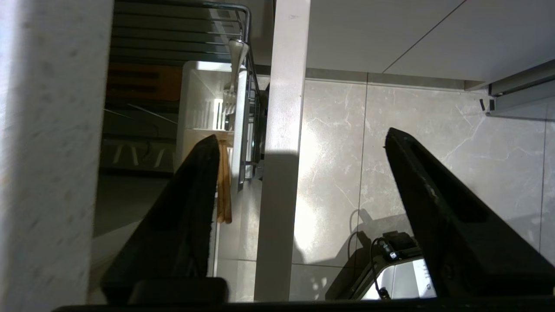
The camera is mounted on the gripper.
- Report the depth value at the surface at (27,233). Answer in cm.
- 8.0 centimeters
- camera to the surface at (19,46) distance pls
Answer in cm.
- 7.1 centimeters
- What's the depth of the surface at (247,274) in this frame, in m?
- 0.918 meters
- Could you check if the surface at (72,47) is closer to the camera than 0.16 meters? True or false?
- true
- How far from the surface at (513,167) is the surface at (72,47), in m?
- 1.176 meters
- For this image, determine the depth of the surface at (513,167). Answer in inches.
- 35.4 inches
